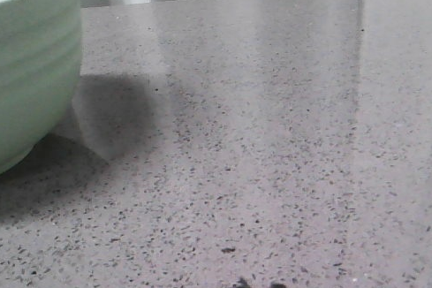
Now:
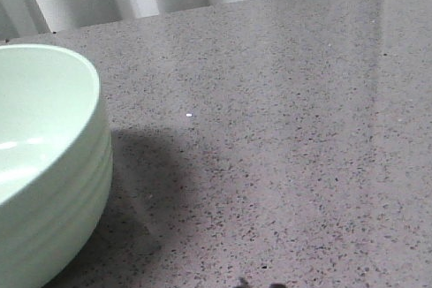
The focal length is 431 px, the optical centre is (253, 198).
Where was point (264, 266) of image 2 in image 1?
[228, 169]
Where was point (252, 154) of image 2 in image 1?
[226, 92]
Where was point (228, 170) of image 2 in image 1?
[200, 103]
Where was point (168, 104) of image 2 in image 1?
[148, 59]
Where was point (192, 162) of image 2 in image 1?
[165, 97]
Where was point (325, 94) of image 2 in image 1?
[303, 55]
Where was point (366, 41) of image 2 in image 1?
[345, 22]
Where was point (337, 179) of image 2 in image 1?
[308, 110]
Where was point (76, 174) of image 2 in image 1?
[37, 28]
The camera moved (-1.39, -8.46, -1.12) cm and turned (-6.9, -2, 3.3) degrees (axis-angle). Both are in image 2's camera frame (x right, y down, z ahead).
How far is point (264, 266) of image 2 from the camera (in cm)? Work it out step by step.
Same point in image 1: (228, 169)
Lens distortion: small
With the camera's turn undone = (228, 169) rotated by (6.9, 2, -3.3) degrees = (240, 117)
Parallax in y = 117 − 266 = -149 px
Pixels from centre = 117 − 198 = -81 px
Depth = (focal length × move down − pixels from centre × move ahead) / parallax = (431 × (-8.46) − (-81) × (-1.12)) / (-149) = (-3646.26 − 90.72) / (-149) = -3736.98 / (-149) = 25.1 cm
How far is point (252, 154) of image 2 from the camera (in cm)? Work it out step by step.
Same point in image 1: (226, 92)
Lens distortion: small
With the camera's turn undone = (226, 92) rotated by (6.9, 2, -3.3) degrees = (233, 37)
Parallax in y = 37 − 154 = -117 px
Pixels from centre = 37 − 198 = -161 px
Depth = (focal length × move down − pixels from centre × move ahead) / parallax = (431 × (-8.46) − (-161) × (-1.12)) / (-117) = (-3646.26 − 180.32) / (-117) = -3826.58 / (-117) = 32.7 cm
